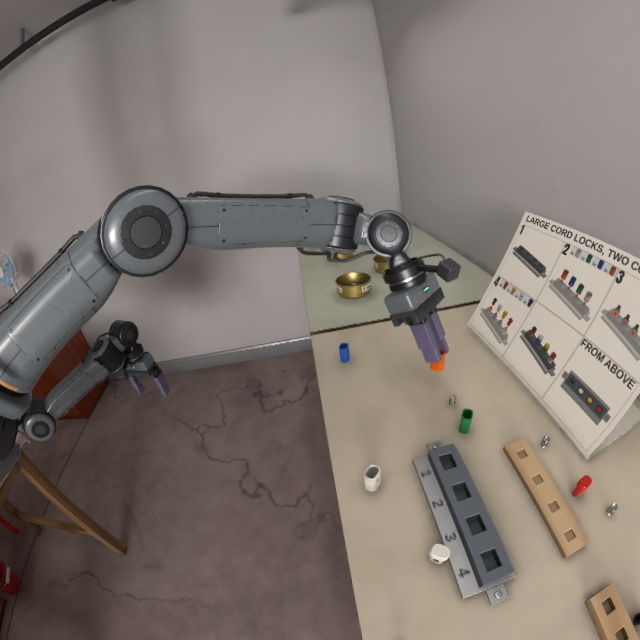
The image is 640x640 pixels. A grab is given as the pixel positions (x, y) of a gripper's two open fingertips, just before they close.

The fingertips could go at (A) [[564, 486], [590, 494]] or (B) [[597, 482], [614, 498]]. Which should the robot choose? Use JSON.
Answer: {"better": "A", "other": "misses"}

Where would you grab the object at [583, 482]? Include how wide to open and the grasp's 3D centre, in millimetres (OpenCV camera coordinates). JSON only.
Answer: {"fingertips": [[570, 482], [586, 499]], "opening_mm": 39, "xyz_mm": [359, 238, 291]}

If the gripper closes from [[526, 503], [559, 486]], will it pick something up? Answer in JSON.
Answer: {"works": true}

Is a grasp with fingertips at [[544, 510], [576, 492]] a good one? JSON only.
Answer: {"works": false, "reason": "finger_hits_object"}

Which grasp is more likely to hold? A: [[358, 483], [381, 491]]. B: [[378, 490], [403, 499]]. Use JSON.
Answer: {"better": "A", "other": "finger_hits_object"}

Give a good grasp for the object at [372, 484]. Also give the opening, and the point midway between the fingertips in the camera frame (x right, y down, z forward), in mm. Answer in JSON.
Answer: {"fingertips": [[360, 476], [385, 488]], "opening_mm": 40, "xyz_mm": [73, 225, 396]}

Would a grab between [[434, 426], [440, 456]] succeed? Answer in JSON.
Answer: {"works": false, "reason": "misses"}

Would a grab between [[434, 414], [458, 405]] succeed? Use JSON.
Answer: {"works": false, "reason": "misses"}

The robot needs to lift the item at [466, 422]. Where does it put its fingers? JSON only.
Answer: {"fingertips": [[452, 424], [474, 434]]}

